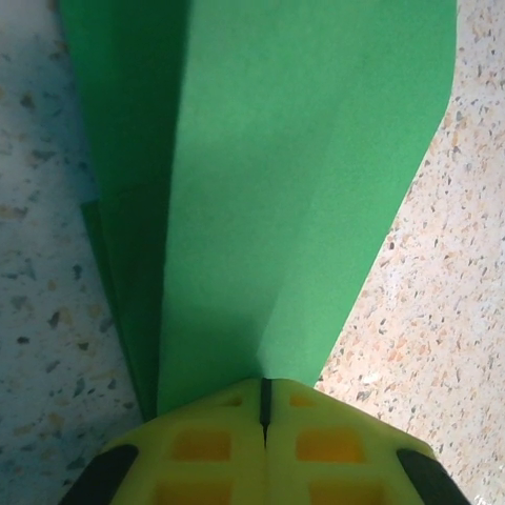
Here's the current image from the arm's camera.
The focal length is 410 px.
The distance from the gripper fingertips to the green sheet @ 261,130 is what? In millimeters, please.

The green sheet @ 261,130 is 60 millimeters away.

